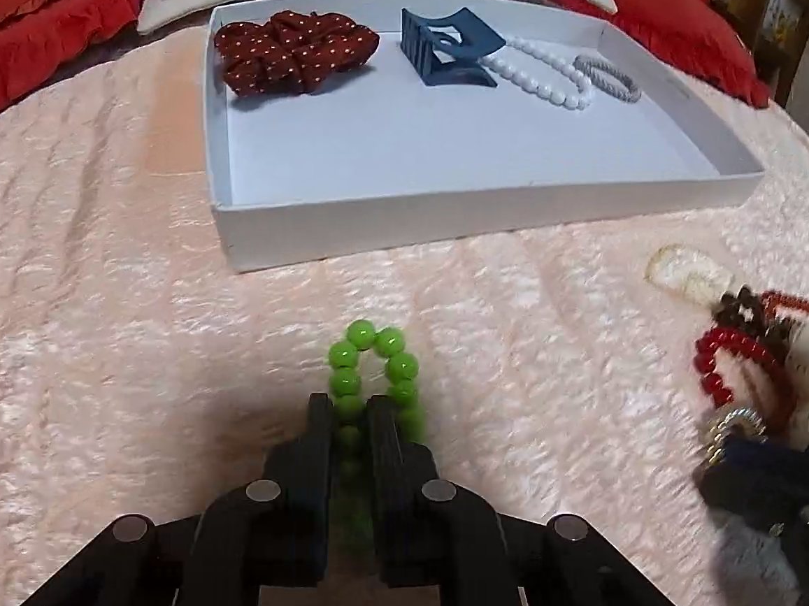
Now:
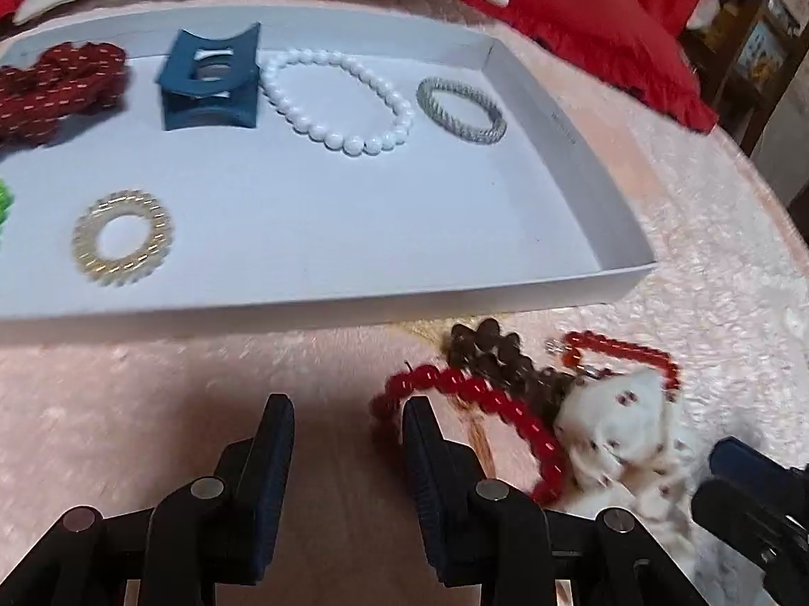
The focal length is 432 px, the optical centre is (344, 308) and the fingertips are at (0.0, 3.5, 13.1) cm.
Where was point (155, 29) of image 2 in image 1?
[356, 11]
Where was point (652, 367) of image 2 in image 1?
[804, 314]
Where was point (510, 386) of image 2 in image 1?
[757, 335]
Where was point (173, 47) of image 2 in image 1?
[404, 21]
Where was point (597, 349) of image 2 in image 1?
[781, 305]
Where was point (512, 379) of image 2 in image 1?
[758, 330]
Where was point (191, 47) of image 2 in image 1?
[421, 23]
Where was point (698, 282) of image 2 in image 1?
[808, 244]
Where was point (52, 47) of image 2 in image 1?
[276, 14]
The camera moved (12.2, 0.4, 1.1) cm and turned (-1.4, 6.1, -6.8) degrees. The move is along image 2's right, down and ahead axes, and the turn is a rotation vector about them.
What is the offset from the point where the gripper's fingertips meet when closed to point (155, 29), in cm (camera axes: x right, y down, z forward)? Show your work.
In image 1: (356, 11)
Lens distortion: too large to triangulate
Estimated depth: about 20.8 cm
Right of the camera: about -11.8 cm
Down from the camera: about -17.4 cm
Offset = (right, down, depth) - fingertips = (-11.8, -17.4, 20.8) - (0.0, 3.5, 13.1) = (-11.8, -20.9, 7.7) cm
If I closed now, would that point be between the fingertips? no
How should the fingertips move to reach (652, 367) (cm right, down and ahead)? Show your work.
In image 1: (804, 314)
Lens distortion: too large to triangulate
Estimated depth: about 17.2 cm
Right of the camera: about 15.2 cm
Down from the camera: about 2.9 cm
Offset = (right, down, depth) - fingertips = (15.2, 2.9, 17.2) - (0.0, 3.5, 13.1) = (15.2, -0.6, 4.1) cm
If I closed now, would that point be between the fingertips? no
